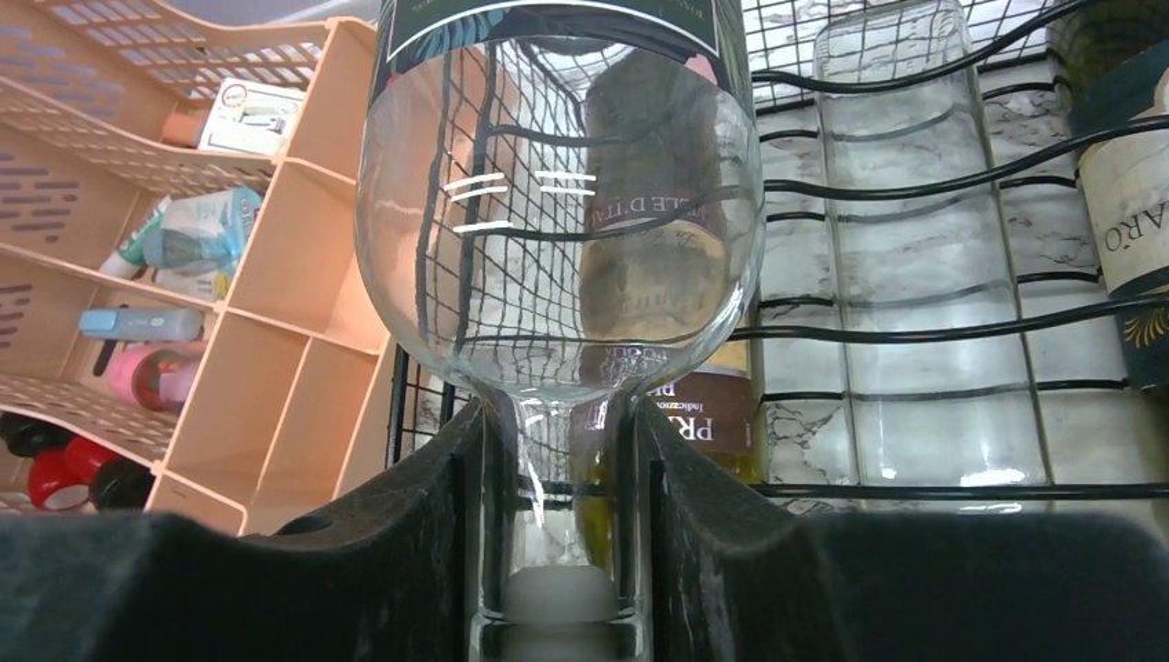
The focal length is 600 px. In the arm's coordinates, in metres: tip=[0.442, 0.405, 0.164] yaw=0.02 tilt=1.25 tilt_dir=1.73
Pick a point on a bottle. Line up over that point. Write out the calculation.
Bottle: pixel (1110, 40)
Spot straight below the gripper: (566, 410)
Error right in the image ≈ 0.165 m
Error up in the image ≈ 0.126 m
Image right, in the arm's axes = (cos(yaw), sin(yaw)) = (cos(0.02), sin(0.02)) = (1.000, 0.020)
Image up, in the arm's axes = (-sin(yaw), cos(yaw)) = (-0.020, 1.000)
Move = error right × image right + error up × image up = 0.165 × (1.000, 0.020) + 0.126 × (-0.020, 1.000) = (0.162, 0.129) m
Goal = tip + move = (0.442, 0.405) + (0.162, 0.129) = (0.604, 0.534) m
Length of the move = √(0.162² + 0.129²) = 0.207 m
Lined up before moving (within 0.02 m)? 0.207 ≥ 0.02, so no
